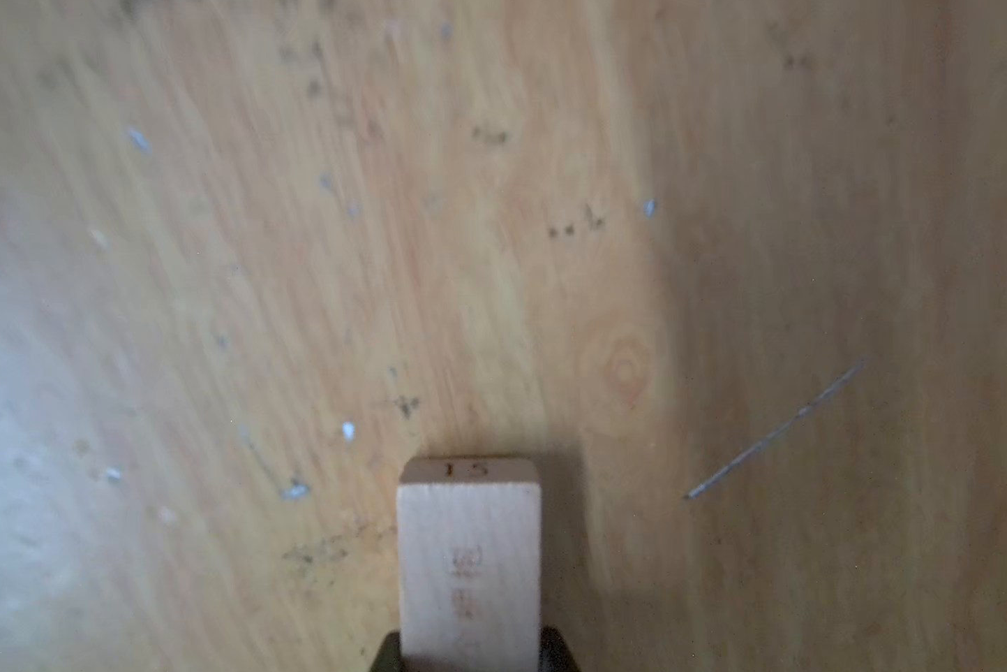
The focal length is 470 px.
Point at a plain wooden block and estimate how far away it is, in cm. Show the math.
Location: (470, 502)
Endpoints: (401, 635), (539, 635)
Size in pixels = 539 − 401 = 138 px
True size ≈ 2.3 cm
Depth = focal length × true size ÷ size in pixels = 470 × 2.3 ÷ 138 = 7.8 cm
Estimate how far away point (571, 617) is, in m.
0.109
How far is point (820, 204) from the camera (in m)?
0.105
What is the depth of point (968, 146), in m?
0.112
